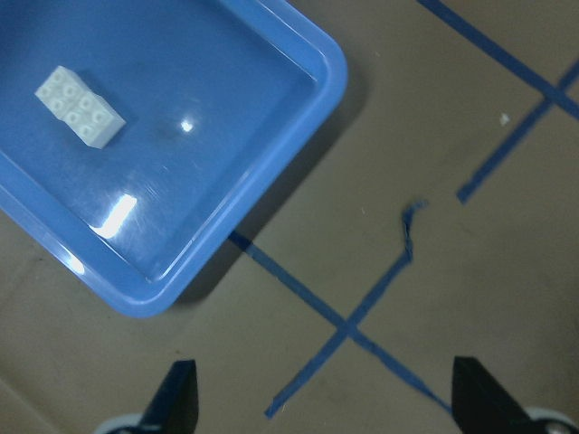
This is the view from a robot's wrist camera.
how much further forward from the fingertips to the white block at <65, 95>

19.6 centimetres.

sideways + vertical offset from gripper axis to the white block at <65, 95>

19.5 centimetres left, 13.6 centimetres up.

